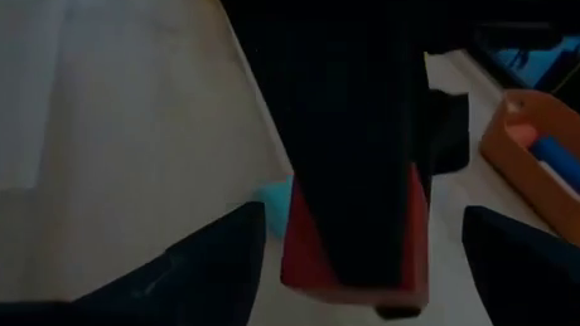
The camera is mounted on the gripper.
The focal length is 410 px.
Between the red block seen at (x=305, y=253) and point (x=556, y=127), the object deeper in the scene is point (x=556, y=127).
The estimated depth of point (x=77, y=163) from the camera is 24.0 centimeters.
The distance between the camera and point (x=85, y=95) comes out to 28.1 centimeters.
The distance from the camera to point (x=39, y=269) is 19.2 centimeters.
When point (x=272, y=312) and point (x=267, y=151) are compared by distance to the camera, the closer is point (x=272, y=312).
The distance between the camera and point (x=98, y=136) comes out to 25.9 centimeters.
